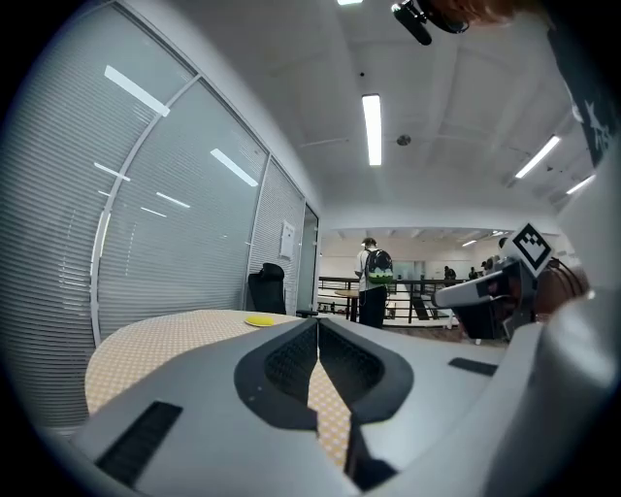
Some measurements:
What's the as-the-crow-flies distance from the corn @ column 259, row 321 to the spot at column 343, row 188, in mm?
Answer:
3462 mm
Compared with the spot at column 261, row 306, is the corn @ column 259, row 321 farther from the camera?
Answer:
No
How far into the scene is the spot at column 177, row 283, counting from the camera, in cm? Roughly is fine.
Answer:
70 cm
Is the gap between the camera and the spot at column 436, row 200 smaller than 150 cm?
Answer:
No
